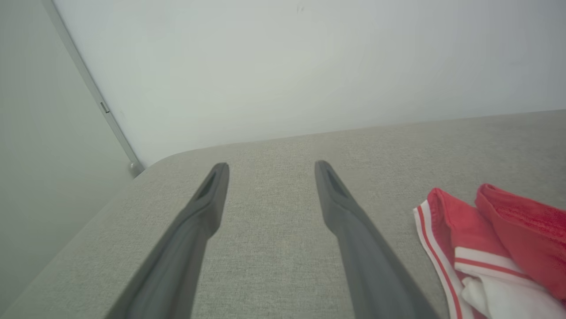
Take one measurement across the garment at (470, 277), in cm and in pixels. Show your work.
Physical size ≈ 6.1 cm
Edge pixels: (447, 297), (506, 247)
Apparent size = √((506 - 447)² + (297 - 247)²) = 77 px
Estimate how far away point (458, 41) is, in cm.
52.2
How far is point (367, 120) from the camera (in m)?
0.65
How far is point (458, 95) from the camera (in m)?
0.58
